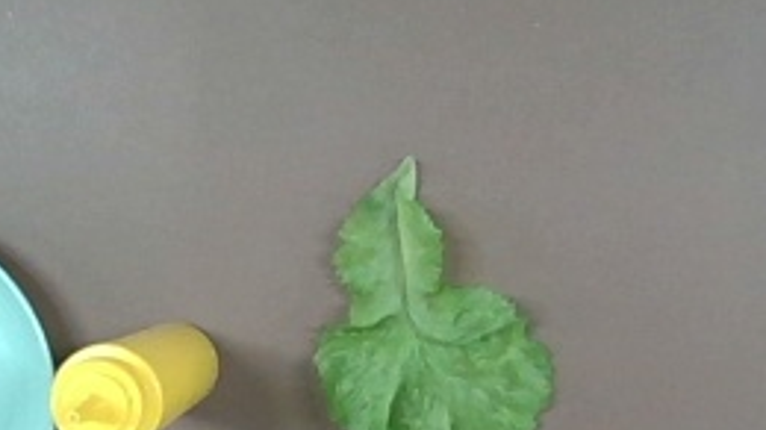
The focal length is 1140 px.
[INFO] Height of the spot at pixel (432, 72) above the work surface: 0 mm
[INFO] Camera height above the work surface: 609 mm
